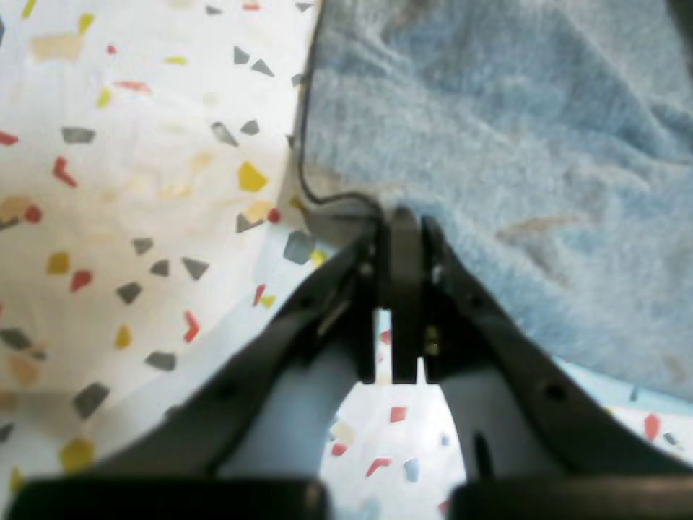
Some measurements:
Let me know the depth of the spot at (575,181). Roughly is fine. Answer: Around 186 mm.
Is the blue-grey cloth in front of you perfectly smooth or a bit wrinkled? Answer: A bit wrinkled
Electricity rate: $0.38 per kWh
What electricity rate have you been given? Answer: The electricity rate is $0.38 per kWh.
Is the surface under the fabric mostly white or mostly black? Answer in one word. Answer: White
what depth is the spot at pixel (275,164) at
Roughly is fine. Answer: Roughly 180 mm.
Depth of the table at (69,181) from the viewer? Roughly is fine. Answer: Roughly 166 mm.
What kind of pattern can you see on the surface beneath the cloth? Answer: It has a terrazzo-like pattern of scattered red, yellow, grey and peach chips.
